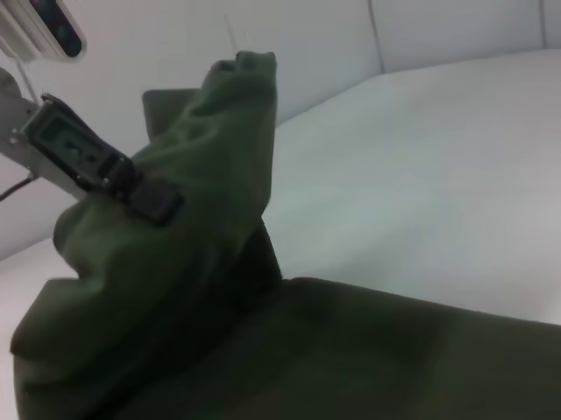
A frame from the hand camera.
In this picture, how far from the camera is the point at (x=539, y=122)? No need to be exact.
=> 64 centimetres
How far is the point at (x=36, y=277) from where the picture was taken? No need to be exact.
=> 67 centimetres
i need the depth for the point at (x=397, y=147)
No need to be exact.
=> 72 centimetres
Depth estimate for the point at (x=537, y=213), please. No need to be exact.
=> 44 centimetres
